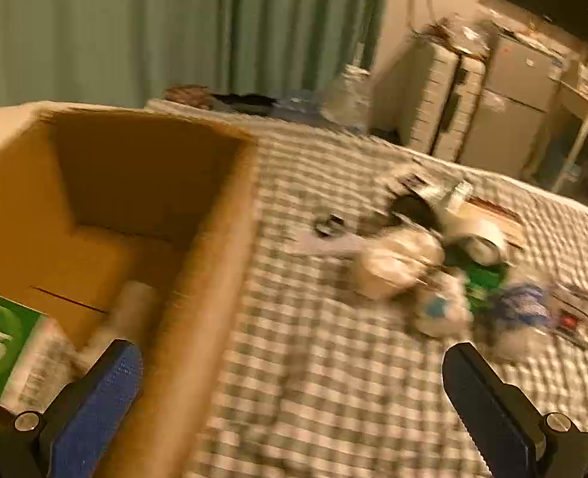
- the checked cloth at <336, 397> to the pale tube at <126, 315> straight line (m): 0.20
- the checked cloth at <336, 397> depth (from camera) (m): 0.28
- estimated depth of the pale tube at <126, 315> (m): 0.31
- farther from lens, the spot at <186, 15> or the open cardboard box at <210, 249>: spot at <186, 15>
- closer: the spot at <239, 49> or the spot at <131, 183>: spot at <131, 183>
